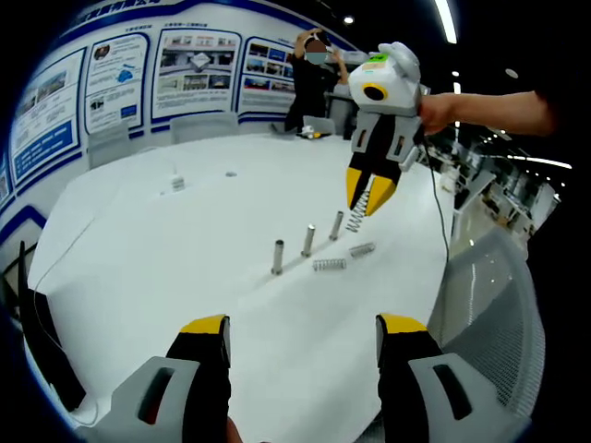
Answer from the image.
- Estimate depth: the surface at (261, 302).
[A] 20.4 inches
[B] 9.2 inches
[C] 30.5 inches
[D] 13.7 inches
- B
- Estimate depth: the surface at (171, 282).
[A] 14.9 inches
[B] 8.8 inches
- B
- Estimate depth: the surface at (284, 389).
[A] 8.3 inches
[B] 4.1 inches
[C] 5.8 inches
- C
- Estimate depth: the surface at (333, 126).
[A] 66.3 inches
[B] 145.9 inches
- A
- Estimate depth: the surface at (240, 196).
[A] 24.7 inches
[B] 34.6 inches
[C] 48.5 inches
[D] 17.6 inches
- D
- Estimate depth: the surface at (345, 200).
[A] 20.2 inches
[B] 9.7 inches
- A
